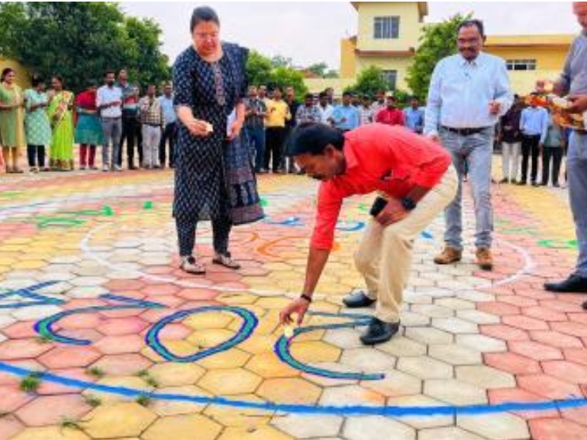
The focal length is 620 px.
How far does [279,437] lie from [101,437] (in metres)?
0.68

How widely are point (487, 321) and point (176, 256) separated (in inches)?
103

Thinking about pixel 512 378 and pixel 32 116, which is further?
pixel 32 116

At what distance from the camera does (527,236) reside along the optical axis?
22.2 ft

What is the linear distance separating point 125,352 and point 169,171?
9.90m

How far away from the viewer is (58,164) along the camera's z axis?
40.4 ft

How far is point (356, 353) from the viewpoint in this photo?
320cm

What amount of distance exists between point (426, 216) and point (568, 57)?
1947mm

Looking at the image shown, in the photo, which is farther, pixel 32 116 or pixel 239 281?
pixel 32 116

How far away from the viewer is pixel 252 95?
491 inches

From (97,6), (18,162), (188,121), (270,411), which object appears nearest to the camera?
(270,411)

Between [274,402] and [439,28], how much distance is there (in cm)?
3103

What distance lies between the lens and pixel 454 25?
3048 cm

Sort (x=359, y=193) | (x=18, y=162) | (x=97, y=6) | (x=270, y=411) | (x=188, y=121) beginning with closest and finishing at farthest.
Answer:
(x=270, y=411), (x=359, y=193), (x=188, y=121), (x=18, y=162), (x=97, y=6)

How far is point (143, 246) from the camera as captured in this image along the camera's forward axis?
5.54 m

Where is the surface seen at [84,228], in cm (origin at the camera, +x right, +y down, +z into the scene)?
(-216, 9, 633)

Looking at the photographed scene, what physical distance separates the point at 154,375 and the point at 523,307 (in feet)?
8.18

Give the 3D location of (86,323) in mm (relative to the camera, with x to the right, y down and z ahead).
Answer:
(-1185, 596, 3504)

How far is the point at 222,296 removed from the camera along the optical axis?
4.07 meters

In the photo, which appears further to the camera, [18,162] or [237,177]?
[18,162]

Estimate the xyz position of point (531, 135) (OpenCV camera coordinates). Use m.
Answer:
(4.63, -1.64, 12.14)

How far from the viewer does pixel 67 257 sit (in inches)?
199

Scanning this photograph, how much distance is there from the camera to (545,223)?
779 centimetres
